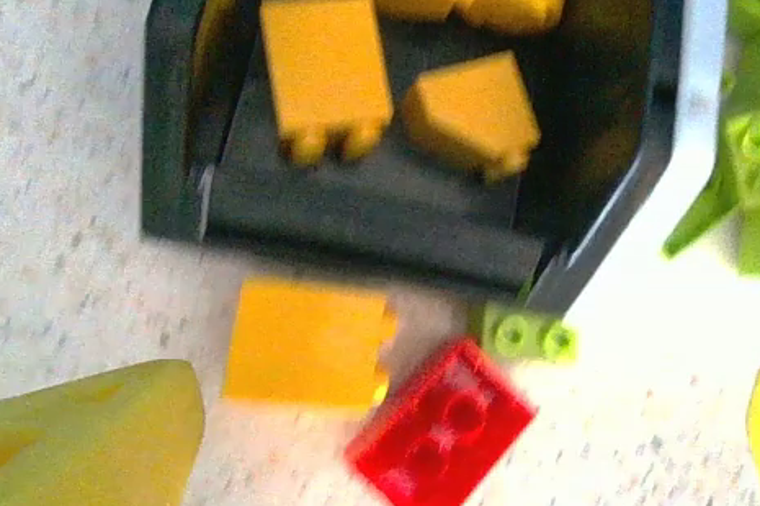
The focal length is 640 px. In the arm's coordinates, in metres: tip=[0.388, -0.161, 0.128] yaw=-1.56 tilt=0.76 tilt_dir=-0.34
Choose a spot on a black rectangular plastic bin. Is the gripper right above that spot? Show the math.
Black rectangular plastic bin: at (401, 216)
Where the gripper would land: (376, 356)
Error right in the picture ≈ 0.003 m
Error up in the picture ≈ 0.037 m
Picture right, in the arm's axes = (cos(yaw), sin(yaw)) = (cos(-1.56), sin(-1.56)) = (0.011, -1.000)
Picture up, in the arm's axes = (-sin(yaw), cos(yaw)) = (1.000, 0.011)
Move = error right · picture right + error up · picture up = 0.003 · (0.011, -1.000) + 0.037 · (1.000, 0.011) = (0.037, -0.003) m
New position = tip + move = (0.388, -0.161) + (0.037, -0.003) = (0.425, -0.164) m
Length of the move = √(0.037² + (-0.003)²) = 0.037 m
Lined up (within 0.02 m)? 0.037 ≥ 0.02, so no
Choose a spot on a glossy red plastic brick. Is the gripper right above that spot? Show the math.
Glossy red plastic brick: at (429, 448)
Where the gripper would land: (376, 356)
Error right in the picture ≈ 0.018 m
Error up in the picture ≈ -0.026 m
Picture right, in the arm's axes = (cos(yaw), sin(yaw)) = (cos(-1.56), sin(-1.56)) = (0.011, -1.000)
Picture up, in the arm's axes = (-sin(yaw), cos(yaw)) = (1.000, 0.011)
Move = error right · picture right + error up · picture up = 0.018 · (0.011, -1.000) + (-0.026) · (1.000, 0.011) = (-0.026, -0.018) m
New position = tip + move = (0.388, -0.161) + (-0.026, -0.018) = (0.362, -0.179) m
Length of the move = √((-0.026)² + (-0.018)²) = 0.032 m
Lined up (within 0.02 m)? 0.032 ≥ 0.02, so no
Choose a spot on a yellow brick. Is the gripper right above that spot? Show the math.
Yellow brick: at (327, 74)
Where the gripper would land: (376, 356)
Error right in the picture ≈ -0.017 m
Error up in the picture ≈ 0.077 m
Picture right, in the arm's axes = (cos(yaw), sin(yaw)) = (cos(-1.56), sin(-1.56)) = (0.011, -1.000)
Picture up, in the arm's axes = (-sin(yaw), cos(yaw)) = (1.000, 0.011)
Move = error right · picture right + error up · picture up = -0.017 · (0.011, -1.000) + 0.077 · (1.000, 0.011) = (0.077, 0.018) m
New position = tip + move = (0.388, -0.161) + (0.077, 0.018) = (0.465, -0.143) m
Length of the move = √(0.077² + 0.018²) = 0.079 m
Lined up (within 0.02 m)? 0.079 ≥ 0.02, so no
